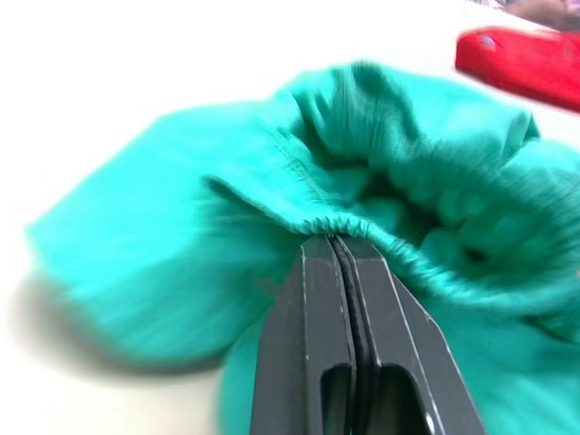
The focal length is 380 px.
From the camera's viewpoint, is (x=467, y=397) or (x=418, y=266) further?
(x=418, y=266)

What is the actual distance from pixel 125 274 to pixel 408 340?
3.15 inches

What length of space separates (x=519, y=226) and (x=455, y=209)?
1.8 centimetres

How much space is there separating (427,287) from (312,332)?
0.154 feet

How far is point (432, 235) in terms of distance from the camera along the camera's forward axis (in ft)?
0.396

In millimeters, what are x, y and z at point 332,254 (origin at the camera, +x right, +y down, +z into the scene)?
(9, 8, 78)

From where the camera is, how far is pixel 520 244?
10.7 centimetres

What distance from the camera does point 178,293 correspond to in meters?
0.108

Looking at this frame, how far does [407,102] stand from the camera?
116 mm

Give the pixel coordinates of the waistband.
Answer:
[368,226]

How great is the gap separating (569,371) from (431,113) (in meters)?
0.093

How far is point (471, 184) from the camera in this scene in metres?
0.108

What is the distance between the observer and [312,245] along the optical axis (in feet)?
0.270

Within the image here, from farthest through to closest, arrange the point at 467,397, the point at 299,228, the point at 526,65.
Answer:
the point at 526,65 > the point at 299,228 > the point at 467,397

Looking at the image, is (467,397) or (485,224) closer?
(467,397)

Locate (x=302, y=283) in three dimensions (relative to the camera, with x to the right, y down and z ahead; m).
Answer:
(0.002, 0.012, 0.070)

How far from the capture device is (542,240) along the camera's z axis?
0.339 ft

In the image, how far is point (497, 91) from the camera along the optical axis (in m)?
0.379
